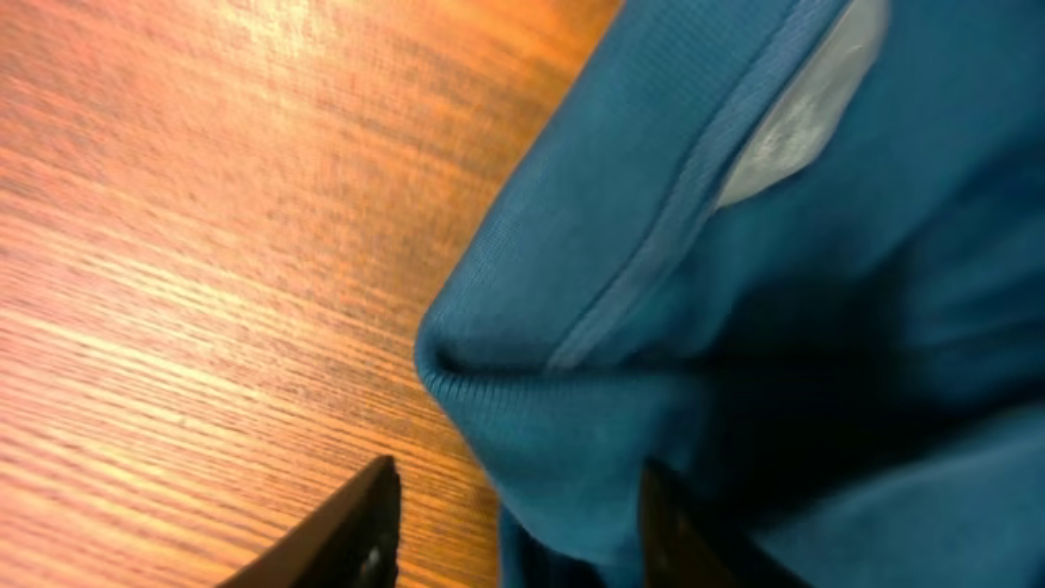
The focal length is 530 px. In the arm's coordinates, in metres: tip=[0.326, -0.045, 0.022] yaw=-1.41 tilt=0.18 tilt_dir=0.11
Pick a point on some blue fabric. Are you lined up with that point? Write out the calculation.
Blue fabric: pixel (786, 342)
Spot straight below the gripper: (518, 438)
Gap right in the picture ~ 0.059 m
Gap up in the picture ~ 0.017 m
Picture right, in the arm's axes = (cos(yaw), sin(yaw)) = (cos(-1.41), sin(-1.41)) = (0.160, -0.987)
Picture up, in the arm's axes = (-sin(yaw), cos(yaw)) = (0.987, 0.160)
Move = gap right * picture right + gap up * picture up = 0.059 * (0.160, -0.987) + 0.017 * (0.987, 0.160) = (0.026, -0.056) m
Goal = tip + move = (0.326, -0.045) + (0.026, -0.056) = (0.352, -0.101) m
Distance to move = sqrt(0.026**2 + (-0.056)**2) = 0.062 m
Lined up (within 0.02 m)? 0.062 >= 0.02, so no
